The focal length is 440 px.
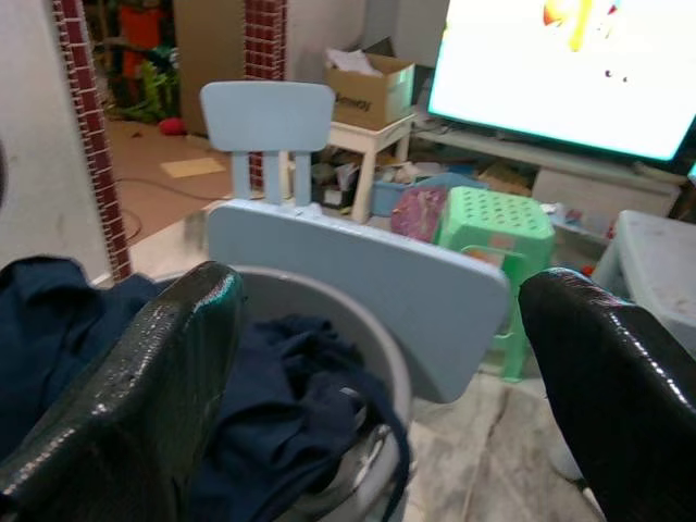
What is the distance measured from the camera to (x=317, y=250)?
51.5cm

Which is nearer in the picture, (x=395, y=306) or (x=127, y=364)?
(x=127, y=364)

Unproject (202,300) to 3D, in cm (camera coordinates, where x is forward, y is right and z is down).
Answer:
(7.6, -2.5, 0.8)

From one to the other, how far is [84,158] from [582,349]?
4.258 feet

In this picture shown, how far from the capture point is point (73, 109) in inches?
42.32

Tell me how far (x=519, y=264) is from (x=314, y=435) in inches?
39.65

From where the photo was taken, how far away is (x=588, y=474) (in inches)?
3.11

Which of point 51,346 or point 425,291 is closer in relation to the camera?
point 51,346

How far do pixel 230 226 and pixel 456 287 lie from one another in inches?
10.94

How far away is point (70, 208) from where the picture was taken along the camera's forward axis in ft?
3.743

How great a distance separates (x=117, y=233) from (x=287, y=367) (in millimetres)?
1096

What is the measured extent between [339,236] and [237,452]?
0.295 meters

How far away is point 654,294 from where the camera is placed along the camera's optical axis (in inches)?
32.80

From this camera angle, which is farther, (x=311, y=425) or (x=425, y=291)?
(x=425, y=291)

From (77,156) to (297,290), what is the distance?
93.1 cm

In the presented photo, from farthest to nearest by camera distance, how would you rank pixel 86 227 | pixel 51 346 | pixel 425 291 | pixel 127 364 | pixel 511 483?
pixel 86 227 > pixel 511 483 > pixel 425 291 > pixel 51 346 > pixel 127 364

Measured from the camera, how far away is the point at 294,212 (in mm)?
522

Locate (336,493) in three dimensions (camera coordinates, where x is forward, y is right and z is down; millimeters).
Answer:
(270, -7, 144)

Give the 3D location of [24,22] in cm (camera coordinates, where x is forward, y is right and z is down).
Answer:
(93.8, -67.9, -49.2)

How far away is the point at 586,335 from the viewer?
7.7 cm

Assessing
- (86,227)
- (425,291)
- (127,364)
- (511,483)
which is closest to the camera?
(127,364)

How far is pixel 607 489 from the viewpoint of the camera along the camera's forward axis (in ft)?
0.243

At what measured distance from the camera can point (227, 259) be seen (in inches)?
22.07
